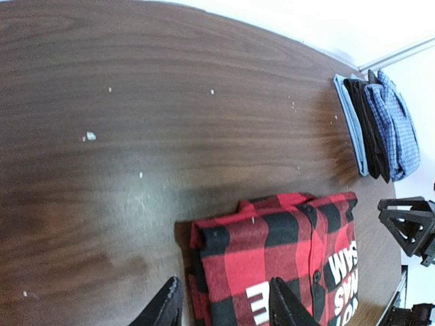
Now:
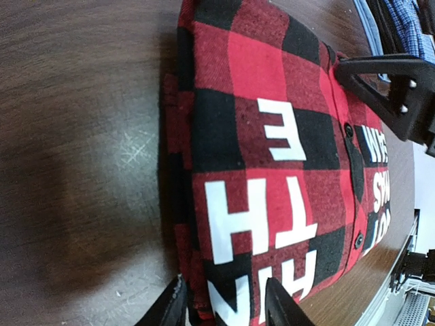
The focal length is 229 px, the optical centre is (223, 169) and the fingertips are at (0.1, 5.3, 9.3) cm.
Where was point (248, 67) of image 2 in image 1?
[239, 271]
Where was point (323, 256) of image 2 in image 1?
out of view
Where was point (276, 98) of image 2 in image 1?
[258, 283]
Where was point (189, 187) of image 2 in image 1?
out of view
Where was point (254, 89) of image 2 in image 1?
[244, 285]
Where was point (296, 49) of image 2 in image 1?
[276, 241]
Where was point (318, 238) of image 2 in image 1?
out of view
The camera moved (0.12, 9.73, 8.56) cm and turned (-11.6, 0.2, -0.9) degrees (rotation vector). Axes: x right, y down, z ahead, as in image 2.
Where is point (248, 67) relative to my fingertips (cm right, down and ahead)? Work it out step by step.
Match in image 1: (239, 271)
Lens distortion: too large to triangulate
Estimated depth ≈ 11.3 cm
Right of the camera ≈ 1.3 cm
Down from the camera ≈ -5.4 cm
Offset = (right, down, depth) − fingertips = (1.3, -5.4, 11.3) − (0.1, 5.3, 9.3) = (1.2, -10.7, 2.0) cm
Would closing now pinch that exact spot? no
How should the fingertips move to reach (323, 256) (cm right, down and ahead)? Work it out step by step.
Match in image 1: out of view, so can't triangulate
Estimated depth ≈ 12.5 cm
Right of the camera ≈ 6.2 cm
Down from the camera ≈ 5.3 cm
Offset = (right, down, depth) − fingertips = (6.2, 5.3, 12.5) − (0.1, 5.3, 9.3) = (6.1, 0.0, 3.2) cm
Would closing now pinch that exact spot? no
